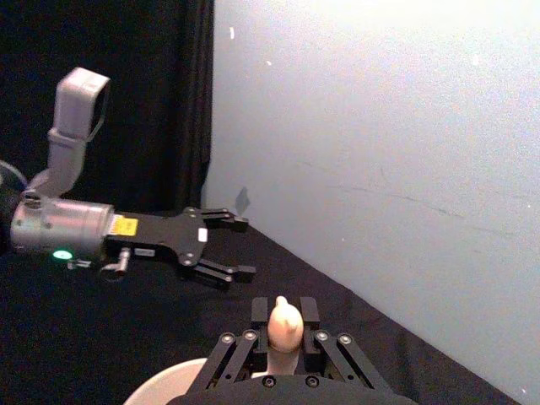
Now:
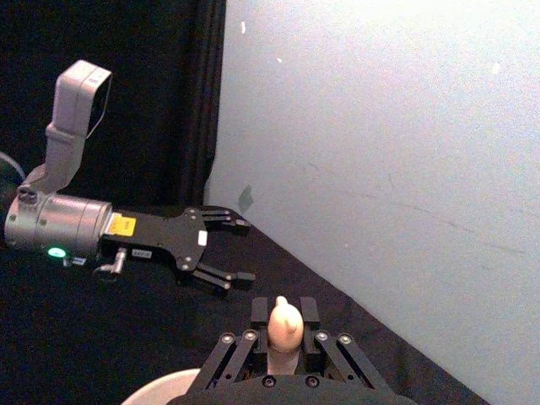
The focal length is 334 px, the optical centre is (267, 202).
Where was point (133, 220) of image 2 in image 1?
[135, 221]
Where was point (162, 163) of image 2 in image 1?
[158, 169]
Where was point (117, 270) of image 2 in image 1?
[122, 268]
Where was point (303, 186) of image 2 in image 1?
[298, 184]
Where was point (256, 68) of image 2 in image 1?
[247, 72]
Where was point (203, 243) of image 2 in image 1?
[204, 240]
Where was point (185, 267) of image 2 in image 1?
[187, 262]
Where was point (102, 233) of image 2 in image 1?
[105, 234]
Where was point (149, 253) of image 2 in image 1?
[152, 251]
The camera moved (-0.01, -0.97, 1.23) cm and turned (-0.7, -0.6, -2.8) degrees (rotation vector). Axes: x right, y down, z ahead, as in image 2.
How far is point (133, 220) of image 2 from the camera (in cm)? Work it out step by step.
In image 1: (135, 221)
Lens distortion: small
With the camera's turn undone = (135, 221) rotated by (0.7, 0.6, 2.8) degrees = (138, 210)
Parallax in y = 210 - 220 = -10 px
Pixels from centre = 210 - 202 = 8 px
Depth = (focal length * move down - pixels from centre * move ahead) / parallax = (334 * (-0.97) - 8 * 1.23) / (-10) = (-323.98 - 9.84) / (-10) = -333.82 / (-10) = 33.4 cm
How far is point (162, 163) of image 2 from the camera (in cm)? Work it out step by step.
In image 1: (158, 169)
Lens distortion: small
With the camera's turn undone = (158, 169) rotated by (0.7, 0.6, 2.8) degrees = (164, 160)
Parallax in y = 160 - 163 = -3 px, too small to triangulate
Estimated depth ~ 94.1 cm
